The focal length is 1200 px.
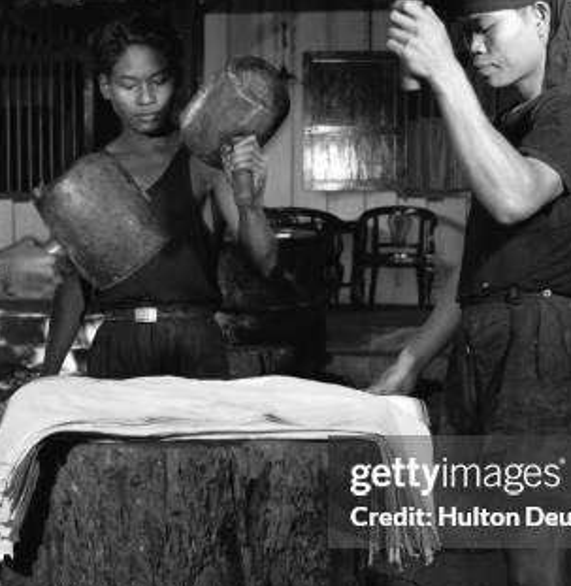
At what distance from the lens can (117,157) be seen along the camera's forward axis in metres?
3.73

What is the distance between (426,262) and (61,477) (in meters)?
7.93

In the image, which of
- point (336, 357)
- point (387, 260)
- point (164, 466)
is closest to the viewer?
point (164, 466)

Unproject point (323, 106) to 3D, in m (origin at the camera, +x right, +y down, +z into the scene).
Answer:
(0.34, -1.71, 11.01)

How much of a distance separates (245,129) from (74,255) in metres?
0.61

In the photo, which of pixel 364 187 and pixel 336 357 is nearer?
pixel 336 357

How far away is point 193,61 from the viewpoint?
29.5 feet

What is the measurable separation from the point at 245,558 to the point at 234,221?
124cm

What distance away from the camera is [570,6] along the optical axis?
120 inches

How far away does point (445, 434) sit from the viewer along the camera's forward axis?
3.04m

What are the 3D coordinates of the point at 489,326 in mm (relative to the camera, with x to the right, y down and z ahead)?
(513, 86, 3051)

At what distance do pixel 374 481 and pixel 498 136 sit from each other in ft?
2.88

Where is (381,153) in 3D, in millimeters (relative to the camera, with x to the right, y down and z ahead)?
(866, -1259, 10892)

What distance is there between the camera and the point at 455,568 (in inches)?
219

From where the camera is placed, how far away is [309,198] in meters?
11.0

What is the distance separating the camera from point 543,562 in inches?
116

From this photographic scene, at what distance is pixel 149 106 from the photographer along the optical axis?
3598mm

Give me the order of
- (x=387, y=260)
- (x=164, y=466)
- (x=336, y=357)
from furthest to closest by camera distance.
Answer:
(x=387, y=260), (x=336, y=357), (x=164, y=466)

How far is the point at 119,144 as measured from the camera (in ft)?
12.3

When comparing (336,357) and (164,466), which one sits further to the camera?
(336,357)

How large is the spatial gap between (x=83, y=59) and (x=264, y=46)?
5.53 feet

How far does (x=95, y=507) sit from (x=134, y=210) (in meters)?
0.88
